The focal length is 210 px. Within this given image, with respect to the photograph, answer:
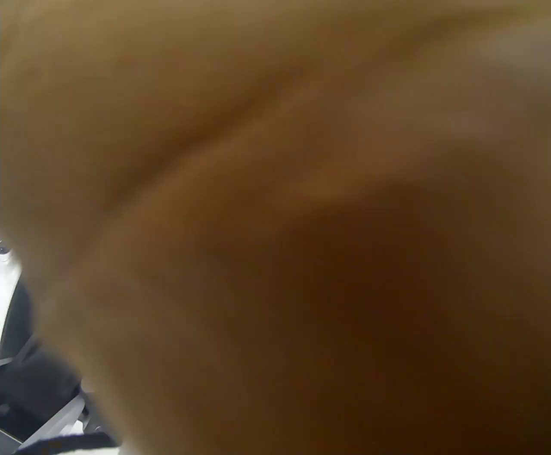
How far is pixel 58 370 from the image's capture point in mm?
445

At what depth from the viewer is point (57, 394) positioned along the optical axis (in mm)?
420

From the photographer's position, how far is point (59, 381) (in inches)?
17.12

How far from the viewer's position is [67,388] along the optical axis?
1.434 feet
